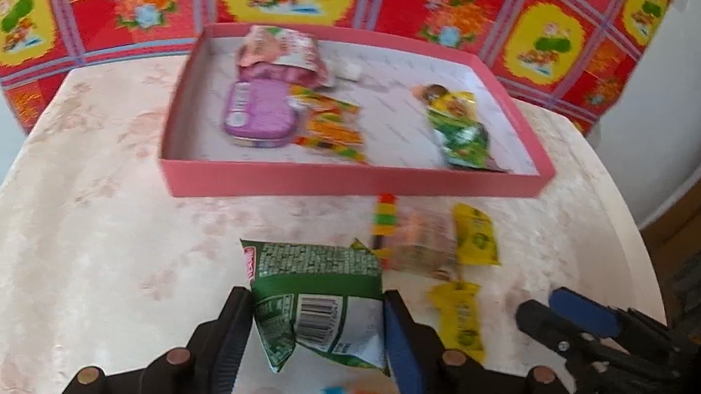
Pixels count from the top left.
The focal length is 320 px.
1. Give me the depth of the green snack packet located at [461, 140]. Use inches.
7.6in.
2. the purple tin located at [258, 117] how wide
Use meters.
0.047m.
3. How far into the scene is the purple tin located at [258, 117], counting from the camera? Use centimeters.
19.2cm.
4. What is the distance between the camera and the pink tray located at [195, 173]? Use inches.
6.1in.
